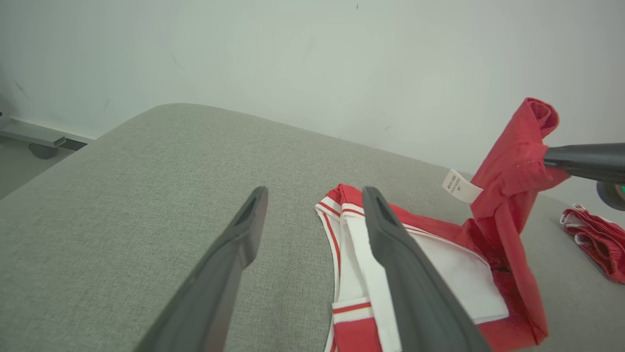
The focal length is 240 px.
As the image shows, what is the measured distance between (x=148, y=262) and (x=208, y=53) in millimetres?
535

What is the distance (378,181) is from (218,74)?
0.481m

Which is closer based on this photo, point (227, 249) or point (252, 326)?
point (227, 249)

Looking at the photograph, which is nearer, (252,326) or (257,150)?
(252,326)

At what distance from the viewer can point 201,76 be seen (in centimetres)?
59.9

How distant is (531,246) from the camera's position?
0.327m

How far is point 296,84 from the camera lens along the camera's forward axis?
604mm

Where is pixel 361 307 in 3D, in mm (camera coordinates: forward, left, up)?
(189, -40, -110)

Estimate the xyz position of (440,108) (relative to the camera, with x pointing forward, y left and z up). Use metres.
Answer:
(0.627, -0.344, 0.162)

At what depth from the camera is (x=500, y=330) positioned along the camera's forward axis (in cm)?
20.3

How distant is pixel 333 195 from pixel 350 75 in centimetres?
42.0

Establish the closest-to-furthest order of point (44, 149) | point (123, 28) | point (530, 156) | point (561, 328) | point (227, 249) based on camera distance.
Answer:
point (227, 249) < point (530, 156) < point (561, 328) < point (123, 28) < point (44, 149)

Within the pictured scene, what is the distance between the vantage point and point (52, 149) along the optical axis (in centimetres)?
65.2

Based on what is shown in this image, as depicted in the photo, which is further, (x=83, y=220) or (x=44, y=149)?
(x=44, y=149)

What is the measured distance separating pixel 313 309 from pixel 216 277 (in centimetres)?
15.2

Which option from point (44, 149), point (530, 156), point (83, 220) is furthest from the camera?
point (44, 149)

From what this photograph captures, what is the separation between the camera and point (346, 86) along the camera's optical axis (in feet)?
1.983

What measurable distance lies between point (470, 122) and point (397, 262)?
0.727 meters

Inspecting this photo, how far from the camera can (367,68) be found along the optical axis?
0.581 meters

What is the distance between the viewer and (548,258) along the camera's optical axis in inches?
12.46

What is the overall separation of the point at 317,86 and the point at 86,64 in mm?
601

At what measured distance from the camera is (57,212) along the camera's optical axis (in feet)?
0.681

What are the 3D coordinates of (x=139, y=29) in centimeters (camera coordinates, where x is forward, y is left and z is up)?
(54.7, 40.7, 33.2)
